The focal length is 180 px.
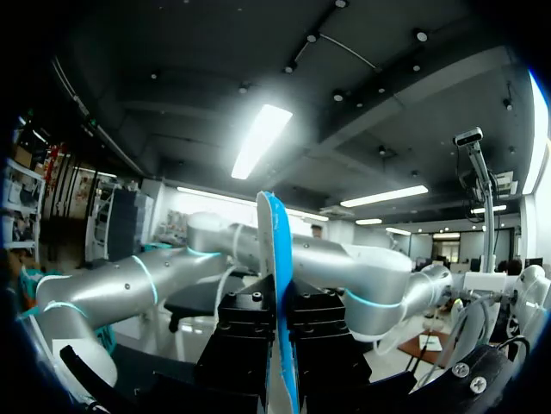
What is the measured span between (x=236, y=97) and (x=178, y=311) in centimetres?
264.6

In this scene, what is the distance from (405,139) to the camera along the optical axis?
223.4 centimetres

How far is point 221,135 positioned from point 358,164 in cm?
260.8

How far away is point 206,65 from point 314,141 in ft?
6.503

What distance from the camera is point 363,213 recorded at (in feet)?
17.602

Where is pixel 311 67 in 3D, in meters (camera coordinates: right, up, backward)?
(0.338, 1.626, -1.560)

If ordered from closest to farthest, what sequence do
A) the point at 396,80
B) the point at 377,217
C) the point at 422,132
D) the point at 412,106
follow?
the point at 396,80 → the point at 412,106 → the point at 422,132 → the point at 377,217

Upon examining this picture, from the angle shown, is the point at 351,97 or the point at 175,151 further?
the point at 175,151

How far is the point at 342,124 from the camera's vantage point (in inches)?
80.24

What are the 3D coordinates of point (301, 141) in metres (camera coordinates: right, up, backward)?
(0.334, 1.154, -2.798)

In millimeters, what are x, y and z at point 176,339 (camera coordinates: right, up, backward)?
(-704, -851, -844)

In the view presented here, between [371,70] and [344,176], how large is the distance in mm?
2504

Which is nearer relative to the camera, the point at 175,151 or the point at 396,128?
the point at 396,128

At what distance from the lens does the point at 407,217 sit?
5.045 m

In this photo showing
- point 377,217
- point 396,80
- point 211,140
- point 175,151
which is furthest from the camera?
point 377,217

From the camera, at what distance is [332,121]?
7.392 ft

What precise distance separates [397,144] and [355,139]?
0.750 metres

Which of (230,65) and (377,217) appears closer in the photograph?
(230,65)

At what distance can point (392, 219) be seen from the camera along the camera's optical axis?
525.1cm

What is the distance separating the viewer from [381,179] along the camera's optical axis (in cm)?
336.5

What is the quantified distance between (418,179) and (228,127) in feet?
13.589

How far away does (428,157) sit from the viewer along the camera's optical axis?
2.415 meters

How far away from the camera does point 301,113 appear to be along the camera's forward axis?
2365 millimetres
